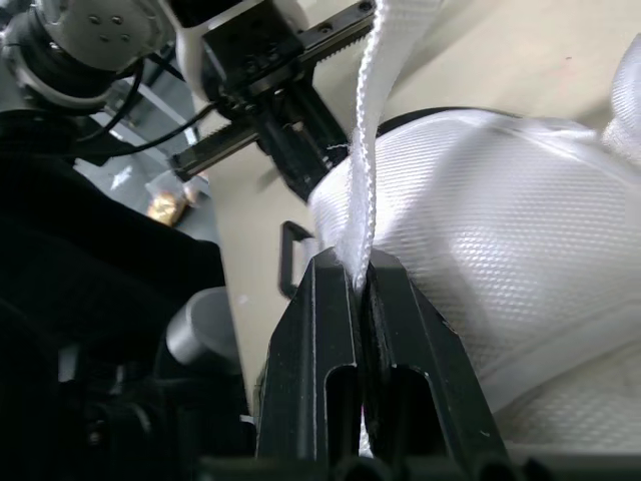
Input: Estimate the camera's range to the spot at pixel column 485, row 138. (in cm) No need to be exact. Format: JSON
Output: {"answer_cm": 12}
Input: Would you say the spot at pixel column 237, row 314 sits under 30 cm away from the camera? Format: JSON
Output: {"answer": true}
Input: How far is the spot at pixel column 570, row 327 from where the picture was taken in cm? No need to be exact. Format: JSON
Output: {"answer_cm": 8}
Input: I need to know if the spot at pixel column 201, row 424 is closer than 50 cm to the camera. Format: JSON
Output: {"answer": true}
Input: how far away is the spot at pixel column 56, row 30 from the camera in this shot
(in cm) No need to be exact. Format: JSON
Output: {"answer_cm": 21}
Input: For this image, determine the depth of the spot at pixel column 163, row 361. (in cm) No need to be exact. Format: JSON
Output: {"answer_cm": 39}
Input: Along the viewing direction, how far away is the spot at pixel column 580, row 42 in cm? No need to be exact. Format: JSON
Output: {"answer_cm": 15}
